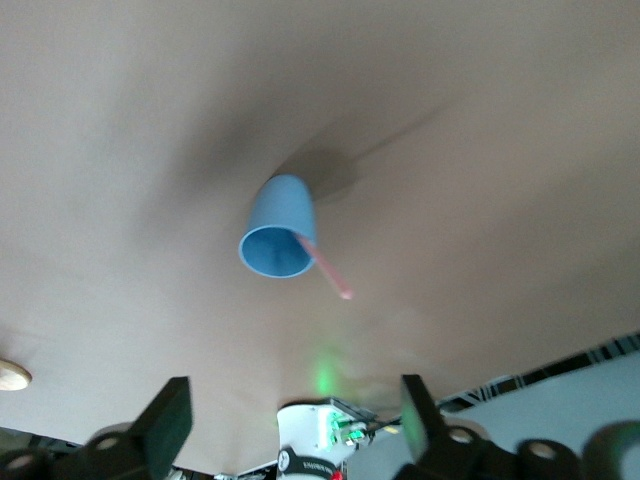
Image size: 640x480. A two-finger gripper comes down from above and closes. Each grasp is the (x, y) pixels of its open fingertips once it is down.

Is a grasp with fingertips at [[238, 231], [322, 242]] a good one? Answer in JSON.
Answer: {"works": true}

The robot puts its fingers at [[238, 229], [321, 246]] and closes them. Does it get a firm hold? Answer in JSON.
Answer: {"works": true}

